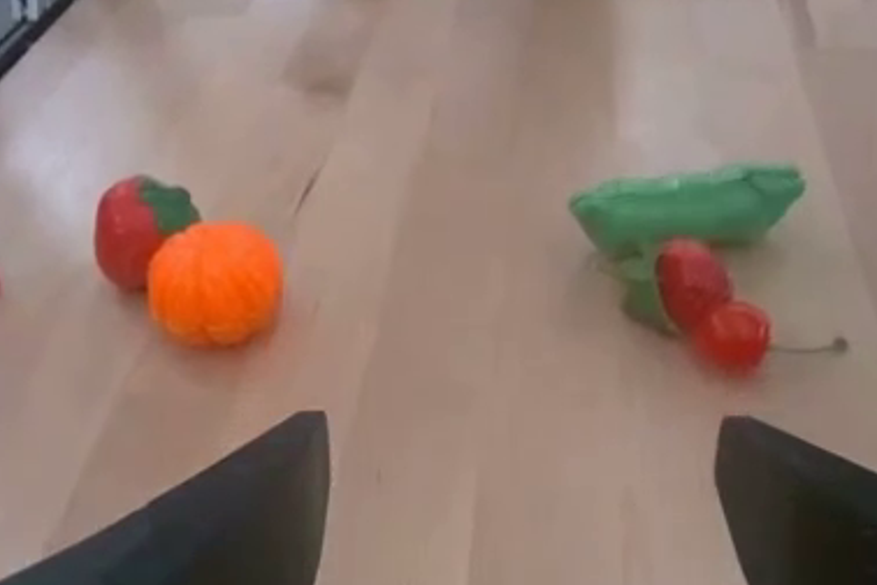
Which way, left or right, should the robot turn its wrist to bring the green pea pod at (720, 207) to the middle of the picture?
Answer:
Right
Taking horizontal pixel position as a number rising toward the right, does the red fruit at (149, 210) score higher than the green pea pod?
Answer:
No
